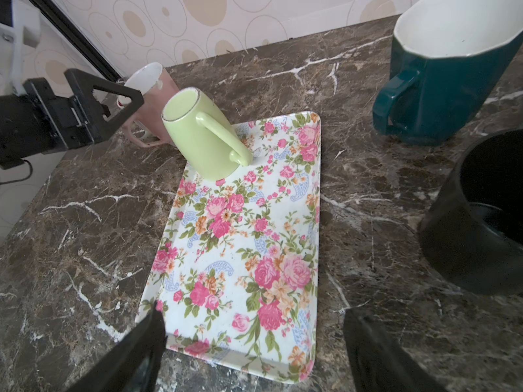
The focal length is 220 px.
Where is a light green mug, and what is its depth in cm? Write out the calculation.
Position in the image: (198, 126)
Endpoints: (181, 152), (226, 119)
Apparent size = √((226 − 181)² + (152 − 119)²) = 56 px
Physical size ≈ 7.3 cm
Distance = focal length × physical size / apparent size = 220 × 7.3 / 56 = 28.7 cm
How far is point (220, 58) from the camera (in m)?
0.514
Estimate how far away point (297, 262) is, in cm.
23.9
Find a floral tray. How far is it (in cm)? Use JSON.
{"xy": [233, 279], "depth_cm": 25.7}
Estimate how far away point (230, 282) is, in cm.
25.7
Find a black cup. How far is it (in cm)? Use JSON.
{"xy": [495, 234], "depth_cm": 11.6}
